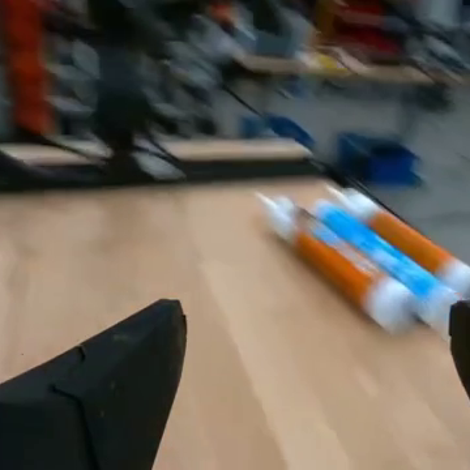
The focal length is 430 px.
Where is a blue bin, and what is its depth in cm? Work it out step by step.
Position in the image: (376, 161)
Opposite edges: (339, 154), (417, 166)
Apparent span = √((417 − 339)² + (166 − 154)²) = 79 px
Physical span ≈ 54.0 cm
Distance = focal length × physical span ÷ apparent span = 430 × 54.0 ÷ 79 = 293.9 cm
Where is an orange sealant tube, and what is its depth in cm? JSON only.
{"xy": [452, 272], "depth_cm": 48.4}
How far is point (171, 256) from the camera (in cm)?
51.0
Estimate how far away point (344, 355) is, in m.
0.412
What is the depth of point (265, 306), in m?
0.459
